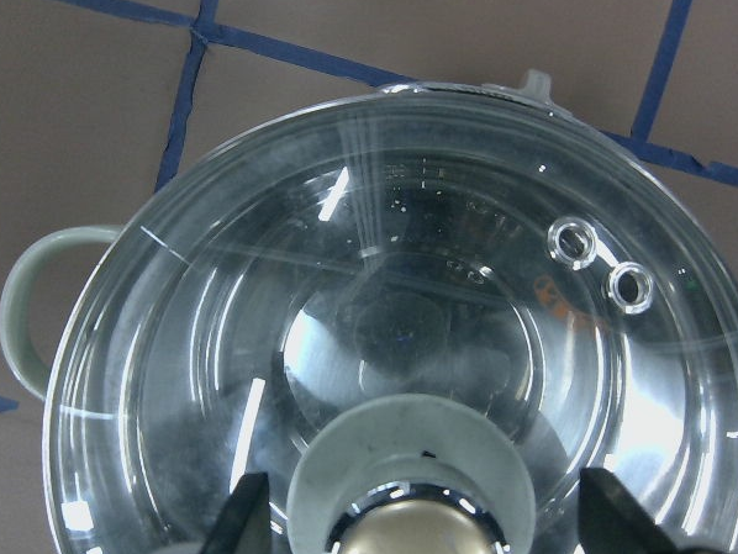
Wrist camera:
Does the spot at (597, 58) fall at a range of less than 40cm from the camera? Yes.
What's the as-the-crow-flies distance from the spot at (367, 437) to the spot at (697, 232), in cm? 12.1cm.
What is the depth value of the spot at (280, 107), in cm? 31.4cm.
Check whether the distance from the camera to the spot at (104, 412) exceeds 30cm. No.
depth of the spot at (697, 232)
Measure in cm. 17.9cm.
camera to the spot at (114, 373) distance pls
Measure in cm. 19.5cm.
